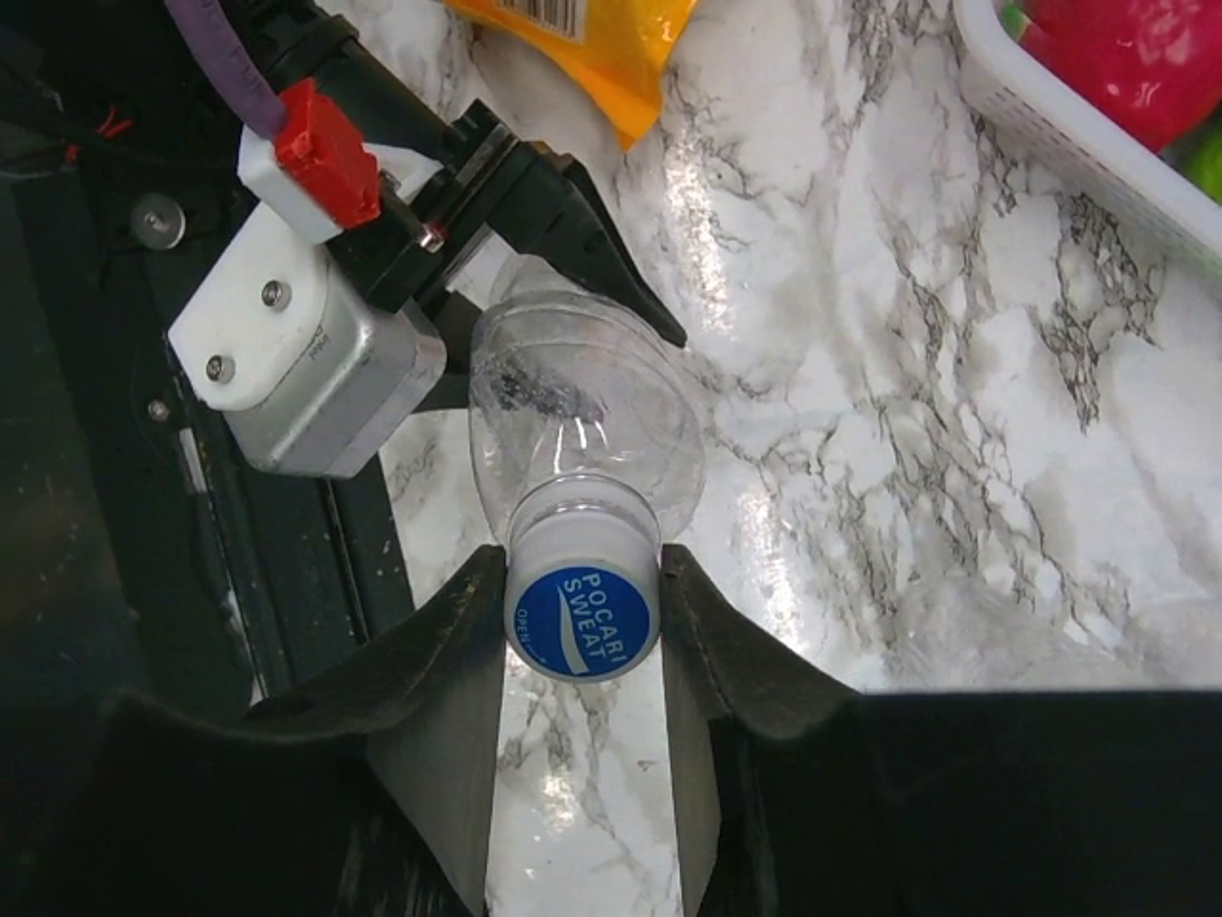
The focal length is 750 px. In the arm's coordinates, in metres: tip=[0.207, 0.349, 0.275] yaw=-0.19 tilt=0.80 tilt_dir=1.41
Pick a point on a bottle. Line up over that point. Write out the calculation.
Bottle: pixel (587, 449)
Where the gripper would land: (585, 561)
Error right in the image ≈ 0.000 m
Error up in the image ≈ 0.021 m
Image right, in the arm's axes = (cos(yaw), sin(yaw)) = (cos(-0.19), sin(-0.19)) = (0.982, -0.189)
Image up, in the arm's axes = (-sin(yaw), cos(yaw)) = (0.189, 0.982)
Move = error right × image right + error up × image up = 0.000 × (0.982, -0.189) + 0.021 × (0.189, 0.982) = (0.004, 0.021) m
Target = tip + move = (0.207, 0.349) + (0.004, 0.021) = (0.211, 0.370) m
Distance to move = √(0.004² + 0.021²) = 0.021 m
Lined up already (within 0.02 m)? 0.021 ≥ 0.02, so no
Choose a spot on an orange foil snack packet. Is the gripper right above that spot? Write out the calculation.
Orange foil snack packet: pixel (613, 46)
Where the gripper would land: (585, 561)
Error right in the image ≈ 0.002 m
Error up in the image ≈ 0.187 m
Image right, in the arm's axes = (cos(yaw), sin(yaw)) = (cos(-0.19), sin(-0.19)) = (0.982, -0.189)
Image up, in the arm's axes = (-sin(yaw), cos(yaw)) = (0.189, 0.982)
Move = error right × image right + error up × image up = 0.002 × (0.982, -0.189) + 0.187 × (0.189, 0.982) = (0.037, 0.183) m
Target = tip + move = (0.207, 0.349) + (0.037, 0.183) = (0.244, 0.532) m
Distance to move = √(0.037² + 0.183²) = 0.187 m
Lined up (within 0.02 m)? 0.187 ≥ 0.02, so no
